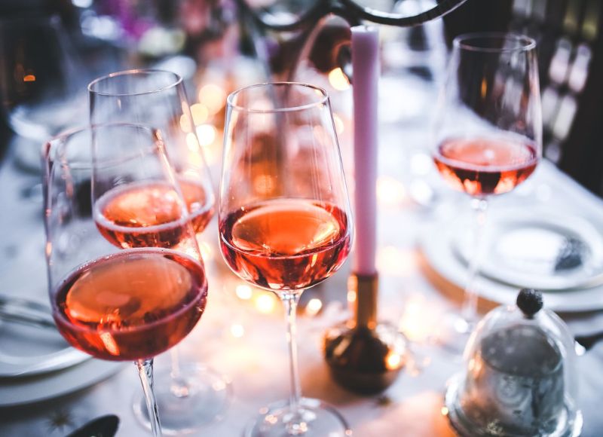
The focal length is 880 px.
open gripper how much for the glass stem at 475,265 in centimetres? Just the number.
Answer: 0.7
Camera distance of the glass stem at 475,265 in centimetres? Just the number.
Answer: 66.5
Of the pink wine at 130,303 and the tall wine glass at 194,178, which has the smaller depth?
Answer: pink wine
